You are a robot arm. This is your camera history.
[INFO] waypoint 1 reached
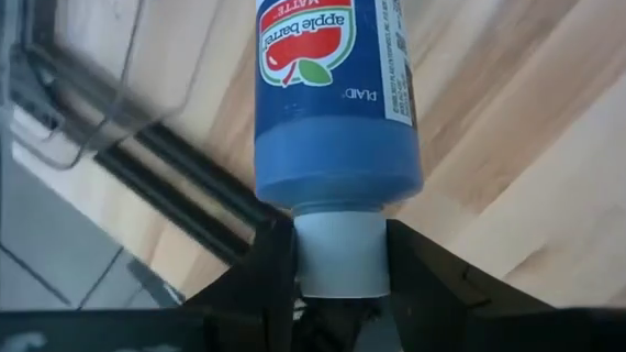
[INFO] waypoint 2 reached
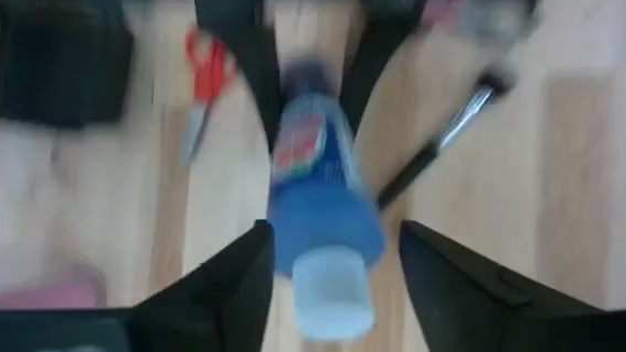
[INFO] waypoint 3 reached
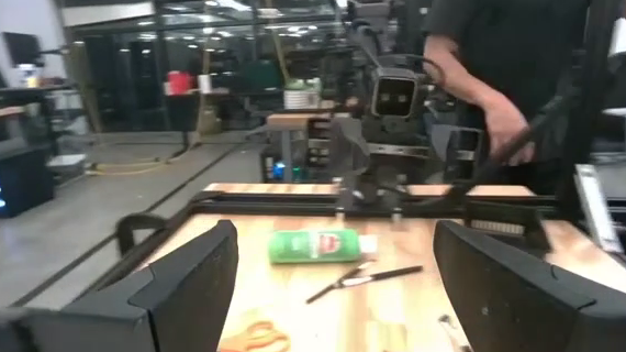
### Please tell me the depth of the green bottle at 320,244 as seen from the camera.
52.8 cm

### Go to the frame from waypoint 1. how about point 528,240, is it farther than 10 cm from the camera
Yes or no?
yes

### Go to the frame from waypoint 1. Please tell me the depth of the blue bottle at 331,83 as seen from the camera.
8.7 cm

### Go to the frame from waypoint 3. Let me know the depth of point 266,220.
69.7 cm

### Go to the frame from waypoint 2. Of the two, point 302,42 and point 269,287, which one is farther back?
point 302,42

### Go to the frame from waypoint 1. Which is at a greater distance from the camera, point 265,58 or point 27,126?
point 27,126

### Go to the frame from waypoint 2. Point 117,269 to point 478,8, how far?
34.5 cm

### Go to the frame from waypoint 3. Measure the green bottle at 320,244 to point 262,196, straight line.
27.5 cm

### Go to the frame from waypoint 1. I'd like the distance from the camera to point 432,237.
26.1 cm

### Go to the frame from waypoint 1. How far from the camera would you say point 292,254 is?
8.5 cm

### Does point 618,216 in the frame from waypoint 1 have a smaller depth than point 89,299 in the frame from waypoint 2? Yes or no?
yes

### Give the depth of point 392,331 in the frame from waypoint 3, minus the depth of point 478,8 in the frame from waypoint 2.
14.7 cm

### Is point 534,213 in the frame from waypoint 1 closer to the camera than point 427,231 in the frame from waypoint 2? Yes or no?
no

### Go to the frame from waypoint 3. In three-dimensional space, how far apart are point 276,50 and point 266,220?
348.7 cm

